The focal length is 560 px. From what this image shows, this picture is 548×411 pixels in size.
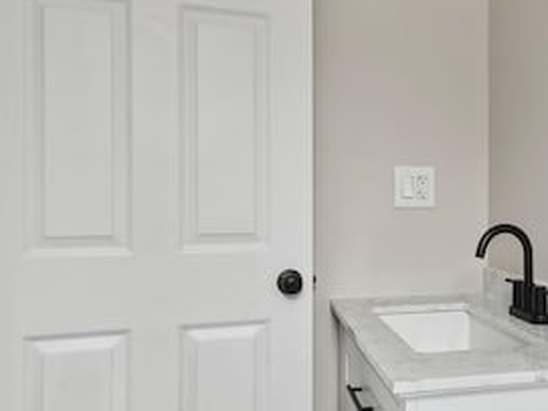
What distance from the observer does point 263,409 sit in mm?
1482

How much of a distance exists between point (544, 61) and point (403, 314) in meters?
0.77

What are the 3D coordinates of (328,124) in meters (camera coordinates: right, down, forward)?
(0.17, -0.24, 1.62)

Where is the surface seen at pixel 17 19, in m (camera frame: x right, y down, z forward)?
(-0.55, -0.42, 1.38)

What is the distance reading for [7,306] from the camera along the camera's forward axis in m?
1.41

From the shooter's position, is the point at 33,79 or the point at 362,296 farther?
the point at 362,296

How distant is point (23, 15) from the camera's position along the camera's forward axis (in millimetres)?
1381

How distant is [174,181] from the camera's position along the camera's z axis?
143cm

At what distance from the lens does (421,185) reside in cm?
164

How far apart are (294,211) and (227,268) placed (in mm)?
216

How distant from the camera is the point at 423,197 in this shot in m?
1.64

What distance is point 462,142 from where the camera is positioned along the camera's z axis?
1.65m

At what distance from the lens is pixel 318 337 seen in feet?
5.31

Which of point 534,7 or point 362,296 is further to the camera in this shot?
point 362,296

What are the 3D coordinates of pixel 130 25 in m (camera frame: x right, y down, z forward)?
(-0.32, -0.43, 1.41)

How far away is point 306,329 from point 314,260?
0.71 ft

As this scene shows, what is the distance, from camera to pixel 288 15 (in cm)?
144

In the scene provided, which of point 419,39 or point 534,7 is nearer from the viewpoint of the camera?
point 534,7

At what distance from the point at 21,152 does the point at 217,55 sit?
49cm

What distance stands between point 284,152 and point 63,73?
0.53m

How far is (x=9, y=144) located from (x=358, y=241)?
90 centimetres
